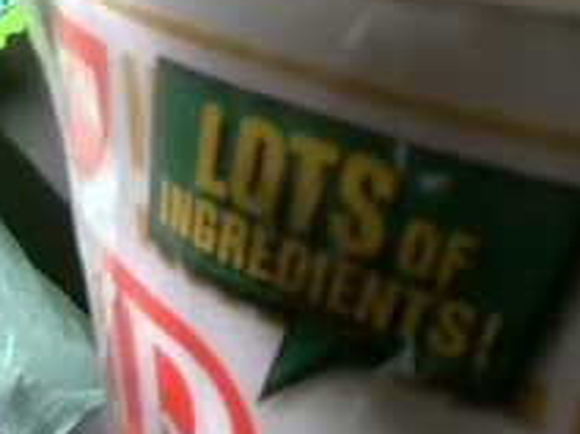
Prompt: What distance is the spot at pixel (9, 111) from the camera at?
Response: 0.133 m

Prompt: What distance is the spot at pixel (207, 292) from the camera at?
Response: 0.052 m

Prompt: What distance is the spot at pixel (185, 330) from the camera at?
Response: 0.054 m

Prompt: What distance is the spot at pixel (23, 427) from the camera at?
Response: 0.129 m

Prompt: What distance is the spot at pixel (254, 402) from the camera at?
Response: 0.052 m

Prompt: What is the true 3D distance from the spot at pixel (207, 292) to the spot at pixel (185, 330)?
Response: 0.004 m

